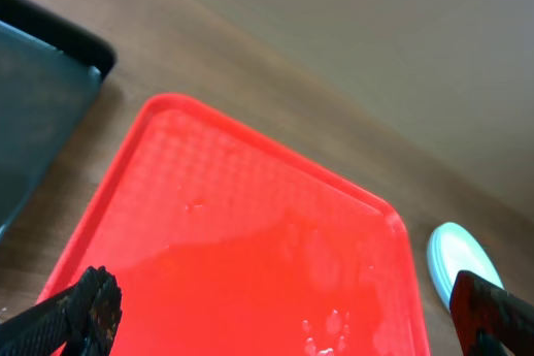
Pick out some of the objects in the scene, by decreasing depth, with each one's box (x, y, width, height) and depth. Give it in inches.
- white round lid: [427, 222, 76, 88]; 22.3 in
- red plastic tray: [39, 94, 390, 262]; 13.2 in

